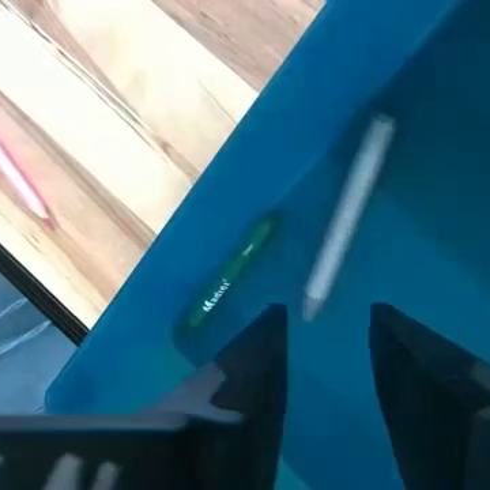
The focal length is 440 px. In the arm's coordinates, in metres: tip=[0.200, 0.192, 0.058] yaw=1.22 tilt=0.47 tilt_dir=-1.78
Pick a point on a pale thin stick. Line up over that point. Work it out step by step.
Pale thin stick: at (347, 215)
Going straight down, the gripper lands at: (401, 231)
Gap right in the image ≈ -0.019 m
Gap up in the image ≈ 0.005 m
Image right, in the arm's axes = (cos(yaw), sin(yaw)) = (cos(1.22), sin(1.22)) = (0.344, 0.939)
Image up, in the arm's axes = (-sin(yaw), cos(yaw)) = (-0.939, 0.344)
Move = gap right × image right + gap up × image up = -0.019 × (0.344, 0.939) + 0.005 × (-0.939, 0.344) = (-0.011, -0.016) m
New position = tip + move = (0.200, 0.192) + (-0.011, -0.016) = (0.189, 0.176) m
Distance to move = √((-0.011)² + (-0.016)²) = 0.019 m
Lined up to begin with (within 0.02 m)? 0.019 < 0.02, so yes
